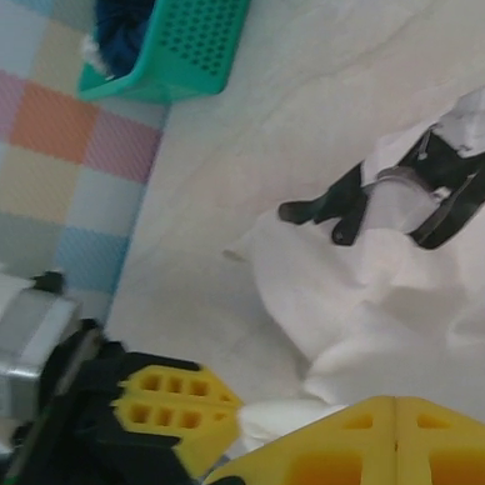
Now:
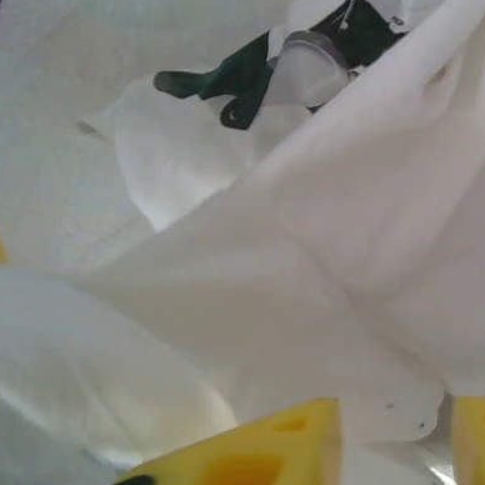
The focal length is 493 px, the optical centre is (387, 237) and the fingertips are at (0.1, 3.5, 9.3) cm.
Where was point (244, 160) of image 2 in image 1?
[353, 273]
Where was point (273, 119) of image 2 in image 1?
[373, 239]
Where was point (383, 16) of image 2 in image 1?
[452, 146]
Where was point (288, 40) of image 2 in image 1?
[380, 175]
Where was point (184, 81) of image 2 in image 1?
[300, 210]
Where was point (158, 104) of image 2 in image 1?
[282, 231]
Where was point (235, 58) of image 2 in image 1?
[337, 185]
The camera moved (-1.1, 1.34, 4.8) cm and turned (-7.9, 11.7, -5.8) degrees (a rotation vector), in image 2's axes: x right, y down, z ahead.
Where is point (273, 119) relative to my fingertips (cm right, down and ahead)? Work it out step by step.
Match in image 1: (373, 239)
Lens distortion: small
With the camera's turn undone = (373, 239) rotated by (7.9, -11.7, 5.8) degrees = (273, 163)
Parallax in y = 163 - 119 = 44 px
Pixels from centre = 163 - 237 = -74 px
Depth = (focal length × move down - pixels from centre × move ahead) / parallax = (493 × 1.34 - (-74) × 4.8) / 44 = (660.62 - (-355.2)) / 44 = 1015.82 / 44 = 23.1 cm
Right of the camera = (x - centre x) × depth / focal length = (273 - 387) × 23.1 / 493 = -5.3 cm
Down from the camera = (y - centre y) × depth / focal length = (119 - 237) × 23.1 / 493 = -5.5 cm
Offset = (right, down, depth) - fingertips = (-5.3, -5.5, 23.1) - (0.1, 3.5, 9.3) = (-5.4, -9.0, 13.8) cm
Between the fingers? no
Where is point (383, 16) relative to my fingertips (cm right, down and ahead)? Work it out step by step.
Match in image 1: (452, 146)
Lens distortion: small
With the camera's turn undone = (452, 146) rotated by (7.9, -11.7, 5.8) degrees = (364, 77)
Parallax in y = 77 - 16 = 61 px
Pixels from centre = 77 - 237 = -160 px
Depth = (focal length × move down - pixels from centre × move ahead) / parallax = (493 × 1.34 - (-160) × 4.8) / 61 = (660.62 - (-768)) / 61 = 1428.62 / 61 = 23.4 cm
Right of the camera = (x - centre x) × depth / focal length = (383 - 387) × 23.4 / 493 = -0.2 cm
Down from the camera = (y - centre y) × depth / focal length = (16 - 237) × 23.4 / 493 = -10.5 cm
Offset = (right, down, depth) - fingertips = (-0.2, -10.5, 23.4) - (0.1, 3.5, 9.3) = (-0.3, -14.0, 14.1) cm
Between the fingers? no
